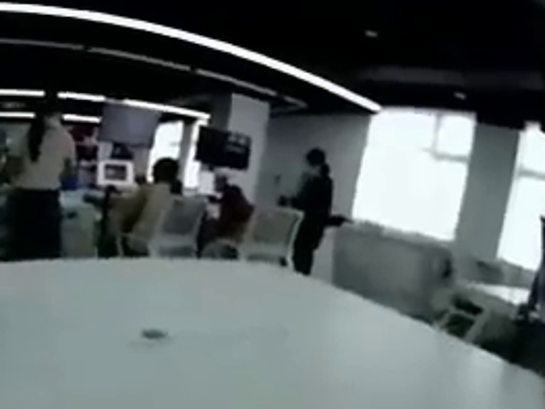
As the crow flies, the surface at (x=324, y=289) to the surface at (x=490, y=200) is 3.94 m.
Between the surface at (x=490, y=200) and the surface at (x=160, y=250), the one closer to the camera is the surface at (x=160, y=250).
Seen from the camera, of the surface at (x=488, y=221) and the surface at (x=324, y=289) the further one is the surface at (x=488, y=221).
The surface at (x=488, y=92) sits 3.97 m from the camera.
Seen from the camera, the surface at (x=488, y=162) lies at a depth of 4.50 m.
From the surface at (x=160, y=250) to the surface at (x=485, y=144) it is 3.74 m.
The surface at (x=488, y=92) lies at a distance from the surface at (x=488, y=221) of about 1.38 m.
